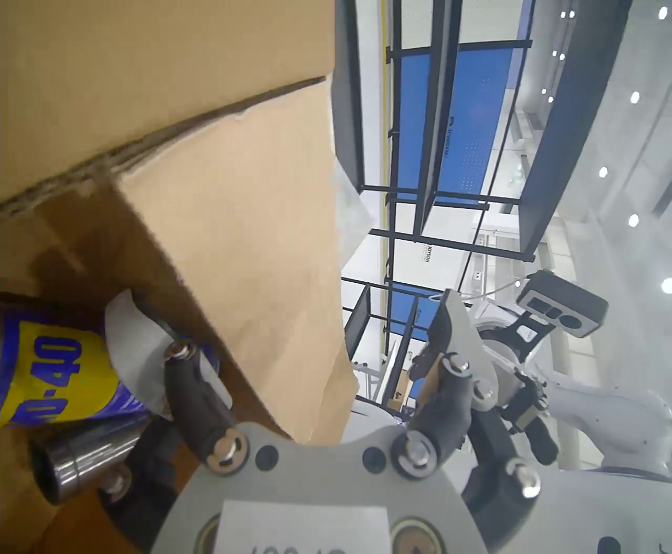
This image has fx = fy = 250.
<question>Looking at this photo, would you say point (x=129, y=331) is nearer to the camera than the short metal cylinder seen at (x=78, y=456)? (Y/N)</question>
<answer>Y</answer>
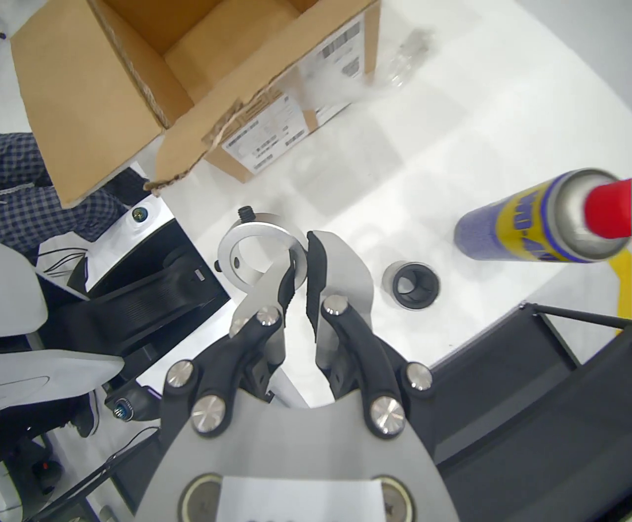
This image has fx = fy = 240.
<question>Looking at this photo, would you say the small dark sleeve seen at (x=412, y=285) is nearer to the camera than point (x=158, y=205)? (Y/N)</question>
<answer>Y</answer>
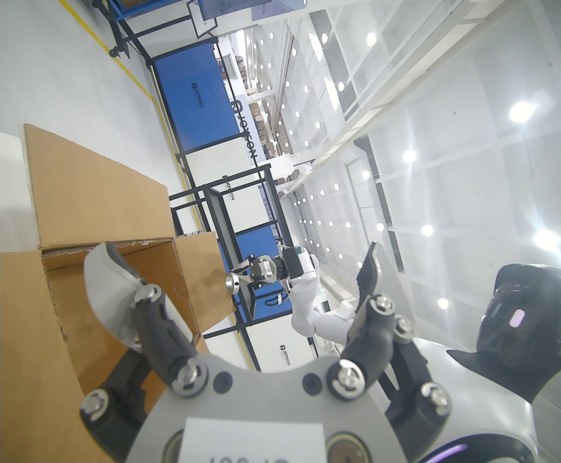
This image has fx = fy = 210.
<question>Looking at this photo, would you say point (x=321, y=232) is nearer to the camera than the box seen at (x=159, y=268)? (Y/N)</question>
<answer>N</answer>
